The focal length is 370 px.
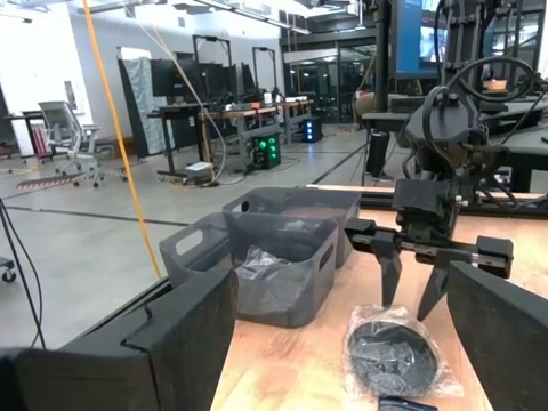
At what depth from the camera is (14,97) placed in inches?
195.18

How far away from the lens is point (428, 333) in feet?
1.156

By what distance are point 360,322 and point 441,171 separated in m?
0.187

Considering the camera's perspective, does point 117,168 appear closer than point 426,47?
No

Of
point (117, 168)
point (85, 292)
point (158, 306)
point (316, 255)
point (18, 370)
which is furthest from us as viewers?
point (117, 168)

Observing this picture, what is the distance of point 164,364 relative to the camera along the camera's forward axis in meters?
0.065

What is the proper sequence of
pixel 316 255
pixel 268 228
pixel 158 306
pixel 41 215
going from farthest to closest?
1. pixel 41 215
2. pixel 268 228
3. pixel 316 255
4. pixel 158 306

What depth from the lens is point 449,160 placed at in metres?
0.377

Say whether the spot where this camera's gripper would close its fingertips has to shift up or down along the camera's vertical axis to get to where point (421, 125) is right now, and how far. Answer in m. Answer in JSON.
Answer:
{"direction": "up", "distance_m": 0.107}

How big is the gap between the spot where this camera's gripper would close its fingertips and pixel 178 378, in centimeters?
5.5

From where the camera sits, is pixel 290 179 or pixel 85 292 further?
pixel 290 179

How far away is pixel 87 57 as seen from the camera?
16.724 ft

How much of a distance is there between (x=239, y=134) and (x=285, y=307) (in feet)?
13.537

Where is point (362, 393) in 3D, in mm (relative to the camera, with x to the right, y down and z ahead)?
(76, 161, 308)

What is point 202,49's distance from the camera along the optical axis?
5.089 m

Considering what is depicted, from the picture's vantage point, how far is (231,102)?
4.559m

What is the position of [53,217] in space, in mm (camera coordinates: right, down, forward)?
(-2006, 111, 3550)

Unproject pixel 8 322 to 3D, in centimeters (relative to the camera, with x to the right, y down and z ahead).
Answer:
(-132.2, 58.7, 195.6)

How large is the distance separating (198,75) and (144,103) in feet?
2.694

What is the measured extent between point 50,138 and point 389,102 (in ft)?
15.359

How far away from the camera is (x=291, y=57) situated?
5.350 meters

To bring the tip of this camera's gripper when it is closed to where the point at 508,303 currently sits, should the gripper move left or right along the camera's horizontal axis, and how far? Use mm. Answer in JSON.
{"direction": "right", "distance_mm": 30}

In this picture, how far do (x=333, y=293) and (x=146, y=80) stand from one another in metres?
4.630

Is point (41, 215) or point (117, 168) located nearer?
point (41, 215)

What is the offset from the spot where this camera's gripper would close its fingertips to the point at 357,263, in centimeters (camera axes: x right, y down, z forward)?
(10.5, 6.5, 43.0)

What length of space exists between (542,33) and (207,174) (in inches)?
167.14

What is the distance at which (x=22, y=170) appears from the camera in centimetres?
489.8
